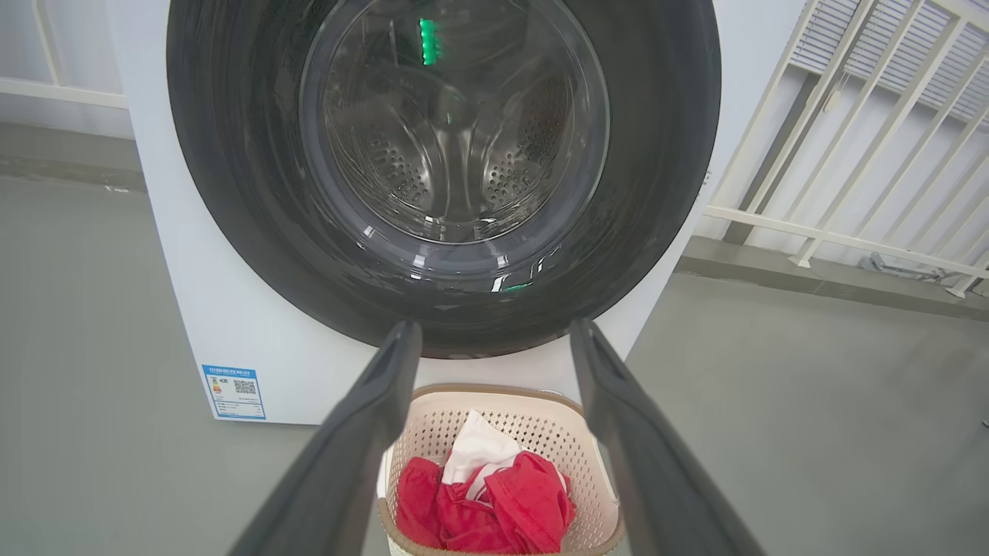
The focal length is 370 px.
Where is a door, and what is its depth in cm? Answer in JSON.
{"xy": [656, 154], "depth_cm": 38.9}
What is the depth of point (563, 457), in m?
0.585
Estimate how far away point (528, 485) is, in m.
0.444
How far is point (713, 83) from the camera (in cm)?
32.4
